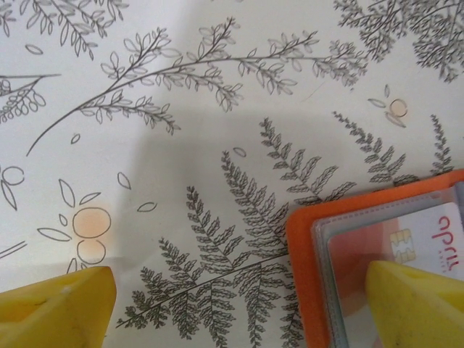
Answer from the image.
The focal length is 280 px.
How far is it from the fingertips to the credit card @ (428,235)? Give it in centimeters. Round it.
7

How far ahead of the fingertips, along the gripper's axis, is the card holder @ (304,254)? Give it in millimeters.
9

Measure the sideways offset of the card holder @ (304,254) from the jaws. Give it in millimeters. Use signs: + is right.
+23

